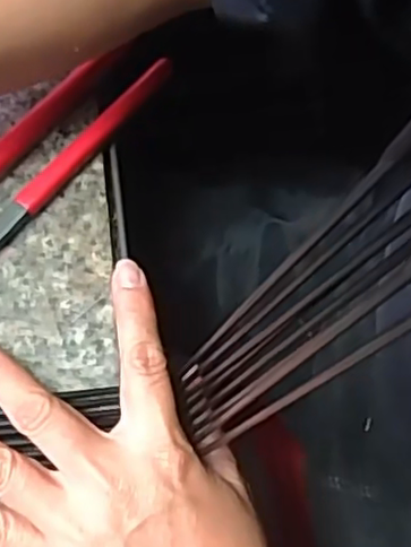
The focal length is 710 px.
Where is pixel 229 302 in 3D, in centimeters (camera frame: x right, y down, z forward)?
(1.5, 1.9, 47.3)

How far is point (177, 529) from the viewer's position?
256 millimetres

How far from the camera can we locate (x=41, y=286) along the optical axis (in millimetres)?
320

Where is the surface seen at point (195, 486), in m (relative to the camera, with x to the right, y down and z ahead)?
(-0.004, 0.079, 0.265)

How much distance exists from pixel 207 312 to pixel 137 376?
19.8 centimetres

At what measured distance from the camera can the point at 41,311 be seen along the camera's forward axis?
31.5 cm

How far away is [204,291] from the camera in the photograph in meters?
0.474

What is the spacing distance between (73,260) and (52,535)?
0.123 metres

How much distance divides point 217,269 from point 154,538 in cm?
24.3

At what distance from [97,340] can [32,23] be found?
0.135m

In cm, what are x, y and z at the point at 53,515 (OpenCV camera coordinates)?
(-5.5, 8.8, 25.7)

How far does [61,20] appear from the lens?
259 millimetres

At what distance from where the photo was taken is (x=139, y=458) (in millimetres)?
264

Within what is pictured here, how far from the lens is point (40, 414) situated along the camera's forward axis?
0.879 ft

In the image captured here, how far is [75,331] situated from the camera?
0.314m

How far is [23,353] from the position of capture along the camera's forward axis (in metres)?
0.309

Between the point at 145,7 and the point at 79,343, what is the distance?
14.3 centimetres
